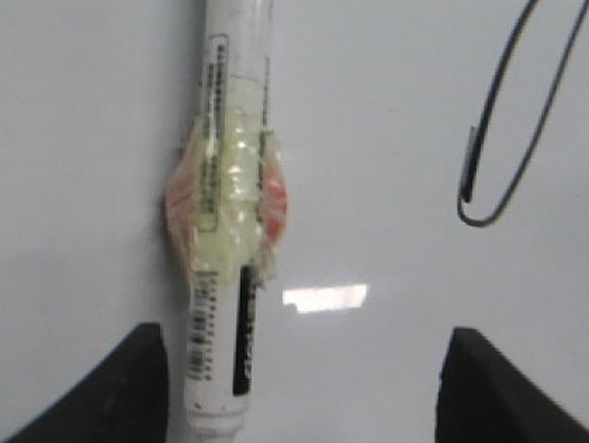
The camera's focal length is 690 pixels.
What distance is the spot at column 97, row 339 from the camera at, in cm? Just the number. 18
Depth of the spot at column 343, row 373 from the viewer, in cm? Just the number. 20
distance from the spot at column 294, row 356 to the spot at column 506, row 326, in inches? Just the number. 3
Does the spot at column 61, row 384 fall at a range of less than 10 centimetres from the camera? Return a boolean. false
